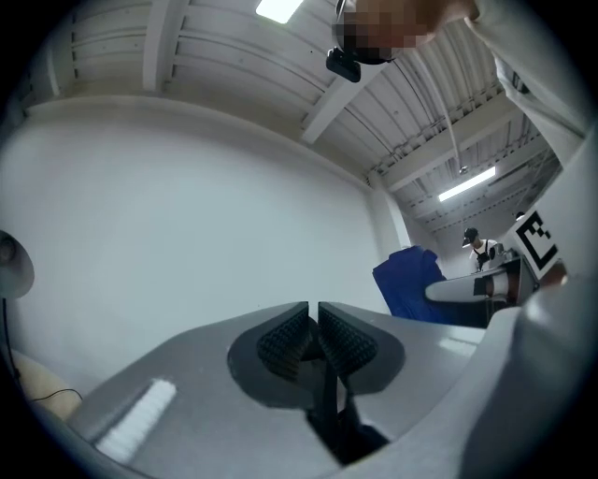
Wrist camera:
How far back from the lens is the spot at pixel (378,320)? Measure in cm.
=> 7.1 centimetres
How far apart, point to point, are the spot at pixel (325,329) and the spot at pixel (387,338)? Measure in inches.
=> 2.1 inches
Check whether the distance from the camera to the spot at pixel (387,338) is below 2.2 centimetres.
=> No
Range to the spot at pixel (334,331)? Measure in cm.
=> 8.7 centimetres
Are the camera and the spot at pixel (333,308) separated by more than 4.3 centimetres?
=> Yes
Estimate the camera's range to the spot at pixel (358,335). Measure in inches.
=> 2.6 inches
